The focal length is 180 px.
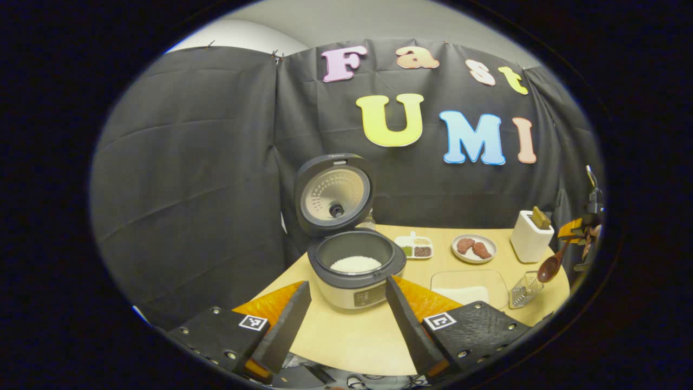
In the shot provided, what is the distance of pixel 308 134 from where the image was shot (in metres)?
0.948

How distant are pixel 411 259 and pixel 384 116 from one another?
0.773 m

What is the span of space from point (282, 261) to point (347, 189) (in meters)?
0.835

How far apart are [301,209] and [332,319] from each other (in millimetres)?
360

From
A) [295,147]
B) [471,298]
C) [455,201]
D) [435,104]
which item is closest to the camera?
[471,298]

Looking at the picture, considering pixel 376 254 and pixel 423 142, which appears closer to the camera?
pixel 376 254

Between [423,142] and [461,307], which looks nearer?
[461,307]

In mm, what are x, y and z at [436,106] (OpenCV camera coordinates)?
(458, -540, 689)

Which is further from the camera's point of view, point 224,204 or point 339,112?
point 339,112

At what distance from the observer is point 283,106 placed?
3.069 feet

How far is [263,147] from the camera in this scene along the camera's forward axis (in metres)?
0.912

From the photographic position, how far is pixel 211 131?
0.611 metres

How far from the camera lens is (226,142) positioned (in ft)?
2.294

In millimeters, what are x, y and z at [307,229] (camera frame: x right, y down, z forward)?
(-118, 101, 493)

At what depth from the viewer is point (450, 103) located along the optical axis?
2.143 ft

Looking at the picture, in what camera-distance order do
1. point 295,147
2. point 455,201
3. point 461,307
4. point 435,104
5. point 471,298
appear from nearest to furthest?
point 461,307
point 471,298
point 435,104
point 455,201
point 295,147

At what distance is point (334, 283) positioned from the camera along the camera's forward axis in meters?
0.338

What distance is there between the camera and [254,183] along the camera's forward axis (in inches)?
34.46

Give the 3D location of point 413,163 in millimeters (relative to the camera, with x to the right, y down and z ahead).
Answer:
(344, -207, 830)

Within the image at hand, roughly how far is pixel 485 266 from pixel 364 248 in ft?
1.600

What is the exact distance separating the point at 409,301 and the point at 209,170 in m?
0.934

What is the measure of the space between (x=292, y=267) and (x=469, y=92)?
1304 mm

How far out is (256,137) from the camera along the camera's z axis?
33.80 inches
